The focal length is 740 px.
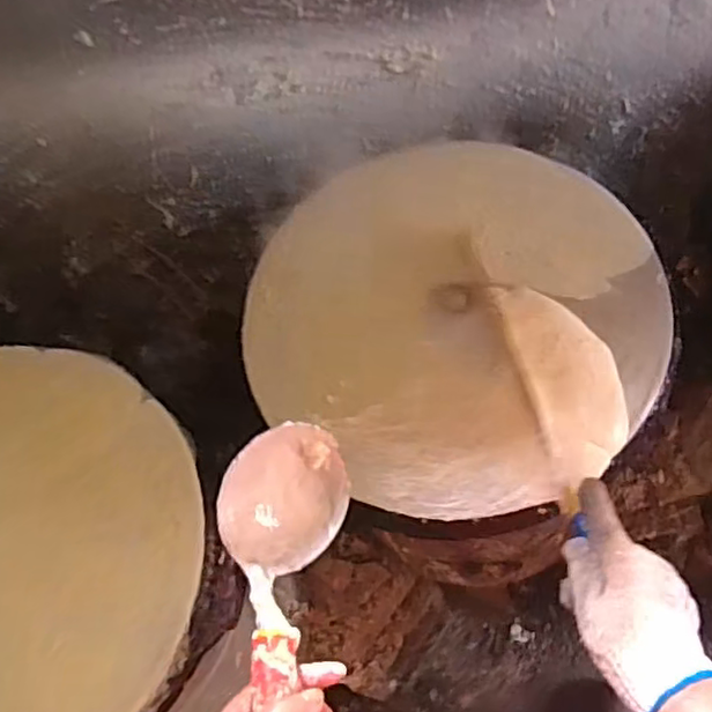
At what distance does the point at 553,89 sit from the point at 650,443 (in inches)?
18.36

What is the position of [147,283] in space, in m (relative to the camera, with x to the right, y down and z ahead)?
(-0.301, -0.100, 1.220)

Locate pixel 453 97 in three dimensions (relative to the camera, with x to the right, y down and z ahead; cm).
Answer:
(12.6, -30.1, 90.3)

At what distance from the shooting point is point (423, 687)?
1.372 m

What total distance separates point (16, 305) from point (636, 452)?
933mm

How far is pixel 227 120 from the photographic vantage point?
0.928 m

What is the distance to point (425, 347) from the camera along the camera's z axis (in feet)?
2.242

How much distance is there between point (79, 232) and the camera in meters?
1.129

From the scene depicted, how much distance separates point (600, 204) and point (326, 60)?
347mm

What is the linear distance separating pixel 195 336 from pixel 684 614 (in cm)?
97.4

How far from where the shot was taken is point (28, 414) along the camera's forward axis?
2.488 ft

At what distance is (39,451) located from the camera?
0.765 metres

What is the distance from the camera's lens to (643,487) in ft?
3.164

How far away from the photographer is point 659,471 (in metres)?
0.950

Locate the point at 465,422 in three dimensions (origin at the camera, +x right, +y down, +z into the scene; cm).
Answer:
(10.3, 6.3, 65.2)

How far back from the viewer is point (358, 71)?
0.862 m
